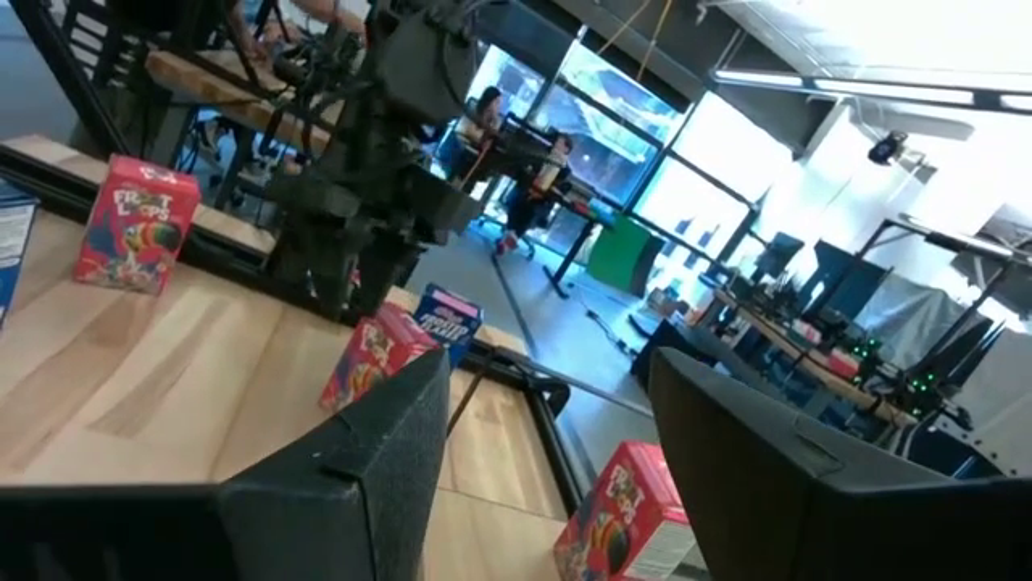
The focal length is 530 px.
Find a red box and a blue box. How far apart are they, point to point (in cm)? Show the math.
Red box: at (379, 355), depth ≈ 47.6 cm
Blue box: at (444, 315), depth ≈ 59.1 cm
Gap across the image ≈ 5.3 cm
Depth gap = 59.1 − 47.6 = 11.5 cm
Distance = √(gap across the image² + depth gap²) = √(5.3² + 11.5²) = 12.7 cm
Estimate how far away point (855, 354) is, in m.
3.182
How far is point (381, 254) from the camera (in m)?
0.449
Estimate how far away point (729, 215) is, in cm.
499.9
